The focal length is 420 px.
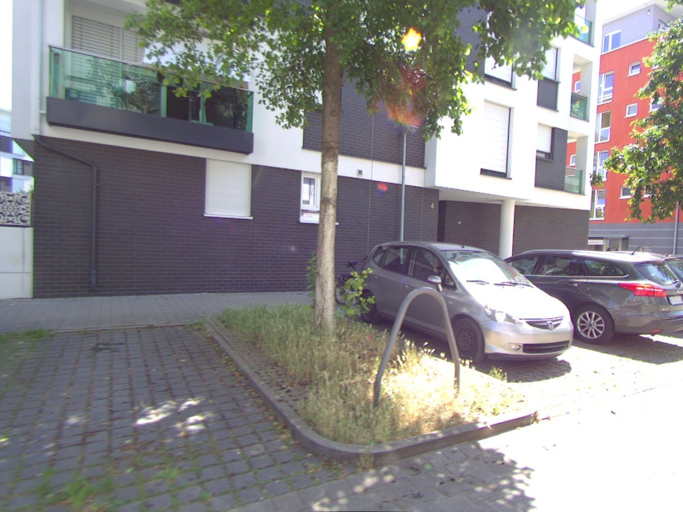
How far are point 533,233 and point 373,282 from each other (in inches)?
463

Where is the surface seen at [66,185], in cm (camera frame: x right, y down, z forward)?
(-542, -134, 859)

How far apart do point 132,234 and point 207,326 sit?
395cm

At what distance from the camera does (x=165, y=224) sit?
9.44m

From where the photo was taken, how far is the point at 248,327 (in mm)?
6115

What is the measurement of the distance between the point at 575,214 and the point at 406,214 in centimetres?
872

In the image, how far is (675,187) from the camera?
12032mm

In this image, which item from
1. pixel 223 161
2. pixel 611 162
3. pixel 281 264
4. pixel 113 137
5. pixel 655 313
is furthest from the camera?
pixel 611 162

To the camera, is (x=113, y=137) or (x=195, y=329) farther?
(x=113, y=137)

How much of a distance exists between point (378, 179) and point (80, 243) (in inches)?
292

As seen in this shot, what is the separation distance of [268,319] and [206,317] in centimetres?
148

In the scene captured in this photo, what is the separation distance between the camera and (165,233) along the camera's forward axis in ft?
31.1

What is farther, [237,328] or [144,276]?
[144,276]

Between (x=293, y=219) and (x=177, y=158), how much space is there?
9.86ft

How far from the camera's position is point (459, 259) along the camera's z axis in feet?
23.2

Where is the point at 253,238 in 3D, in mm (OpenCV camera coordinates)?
(-2136, -411, 10421)

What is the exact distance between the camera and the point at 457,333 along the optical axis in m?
5.44

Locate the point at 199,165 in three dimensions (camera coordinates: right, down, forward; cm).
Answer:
(-321, -197, 973)

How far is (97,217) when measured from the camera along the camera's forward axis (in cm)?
883

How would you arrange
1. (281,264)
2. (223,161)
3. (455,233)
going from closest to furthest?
(223,161) < (281,264) < (455,233)

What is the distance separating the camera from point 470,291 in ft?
17.7

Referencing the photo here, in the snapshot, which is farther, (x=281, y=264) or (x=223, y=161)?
(x=281, y=264)

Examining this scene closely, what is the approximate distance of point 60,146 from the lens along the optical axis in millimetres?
8472
